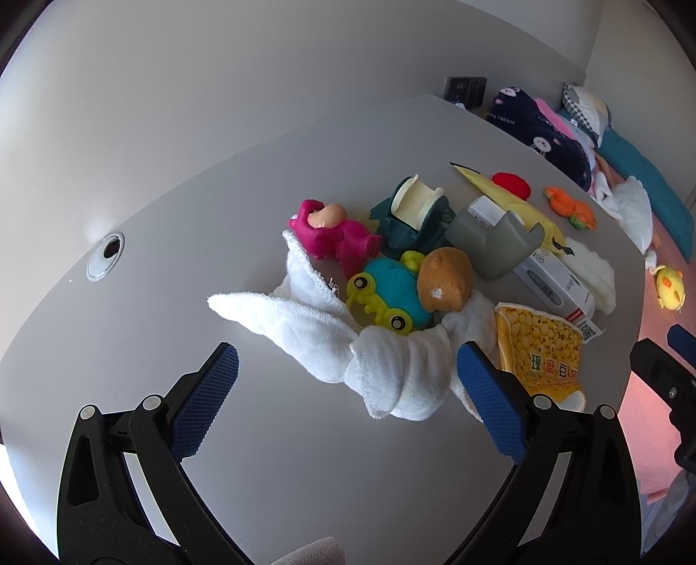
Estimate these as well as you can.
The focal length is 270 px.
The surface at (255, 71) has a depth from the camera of 8.7 inches.
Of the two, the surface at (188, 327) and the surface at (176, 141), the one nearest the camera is the surface at (188, 327).
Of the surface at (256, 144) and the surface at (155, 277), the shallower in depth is the surface at (155, 277).
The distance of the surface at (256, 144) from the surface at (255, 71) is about 3.8 inches.
